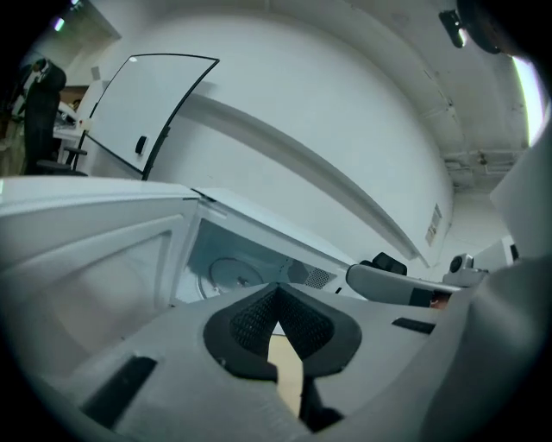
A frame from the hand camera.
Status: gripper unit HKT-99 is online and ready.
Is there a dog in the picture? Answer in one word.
No

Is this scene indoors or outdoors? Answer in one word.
Indoors

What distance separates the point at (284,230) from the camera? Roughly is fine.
approx. 9 inches

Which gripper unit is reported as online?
The gripper unit reported as online is HKT-99.

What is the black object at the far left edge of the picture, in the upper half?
It is a black office chair.

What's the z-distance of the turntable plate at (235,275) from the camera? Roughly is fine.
approx. 14 inches

